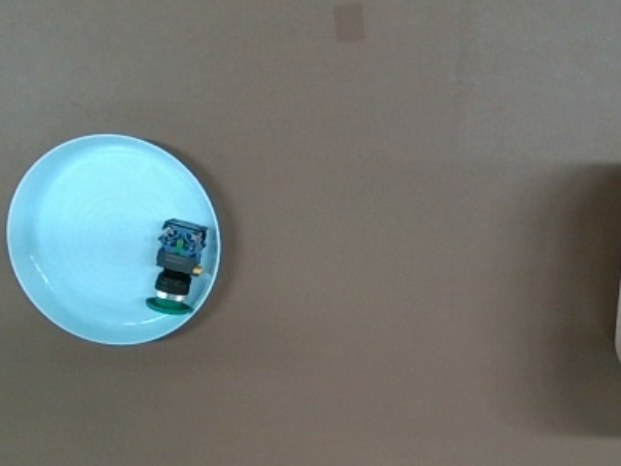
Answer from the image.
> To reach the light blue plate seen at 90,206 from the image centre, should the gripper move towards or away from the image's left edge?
towards
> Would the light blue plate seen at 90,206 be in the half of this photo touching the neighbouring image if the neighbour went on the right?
no
